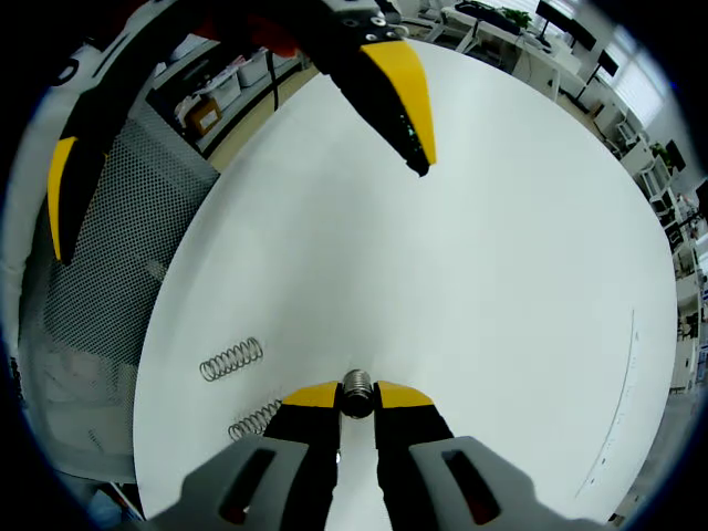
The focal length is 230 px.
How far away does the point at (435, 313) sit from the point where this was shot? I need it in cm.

Somewhere near 15.8 cm.

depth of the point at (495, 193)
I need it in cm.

It's 18.7 cm away.

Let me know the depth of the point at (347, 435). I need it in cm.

The camera is 13.4 cm from the point at (347, 435).

